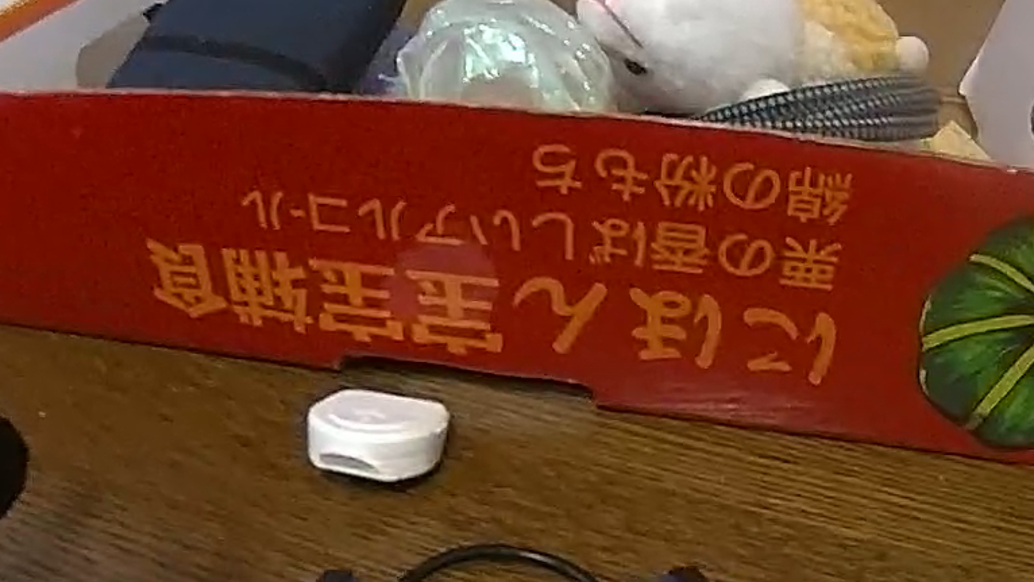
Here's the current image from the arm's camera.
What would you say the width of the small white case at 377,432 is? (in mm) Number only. 28
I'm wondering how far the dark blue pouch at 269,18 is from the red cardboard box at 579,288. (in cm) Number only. 13.9
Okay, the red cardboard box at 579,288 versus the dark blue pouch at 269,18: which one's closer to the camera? red cardboard box
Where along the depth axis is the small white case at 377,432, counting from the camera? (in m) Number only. 0.193
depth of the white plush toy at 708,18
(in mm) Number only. 251
